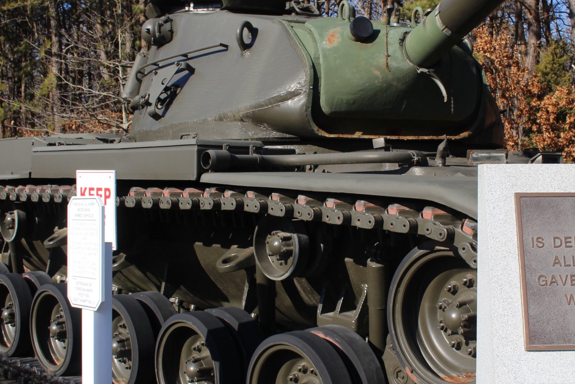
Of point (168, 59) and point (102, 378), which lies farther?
point (168, 59)

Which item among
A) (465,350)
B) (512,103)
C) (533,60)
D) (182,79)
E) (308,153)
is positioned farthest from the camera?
(533,60)

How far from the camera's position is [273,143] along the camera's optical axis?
228 inches

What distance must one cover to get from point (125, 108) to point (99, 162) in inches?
455

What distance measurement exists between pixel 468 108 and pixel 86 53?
67.1 ft

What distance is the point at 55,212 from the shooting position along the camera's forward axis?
7622 mm

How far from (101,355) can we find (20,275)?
4058 mm

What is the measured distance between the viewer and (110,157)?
5.91 meters

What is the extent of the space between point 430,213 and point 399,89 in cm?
234

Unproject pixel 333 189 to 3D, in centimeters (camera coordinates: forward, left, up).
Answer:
(418, -25, 1)

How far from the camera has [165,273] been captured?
6762 millimetres

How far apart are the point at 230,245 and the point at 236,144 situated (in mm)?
907

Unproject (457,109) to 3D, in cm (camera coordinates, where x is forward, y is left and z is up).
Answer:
(616, -135, 66)

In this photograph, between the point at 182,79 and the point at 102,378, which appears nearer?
the point at 102,378

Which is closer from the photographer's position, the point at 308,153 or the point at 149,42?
the point at 308,153

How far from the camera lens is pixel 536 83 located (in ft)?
44.3

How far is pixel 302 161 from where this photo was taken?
5.13 m

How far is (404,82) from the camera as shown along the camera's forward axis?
5.81m

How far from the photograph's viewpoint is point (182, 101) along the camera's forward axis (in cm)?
661

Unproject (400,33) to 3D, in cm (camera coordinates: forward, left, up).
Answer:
(601, -88, 122)

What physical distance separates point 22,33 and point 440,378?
32808 millimetres

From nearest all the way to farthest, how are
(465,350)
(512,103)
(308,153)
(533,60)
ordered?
(465,350) < (308,153) < (512,103) < (533,60)

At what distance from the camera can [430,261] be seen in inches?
158
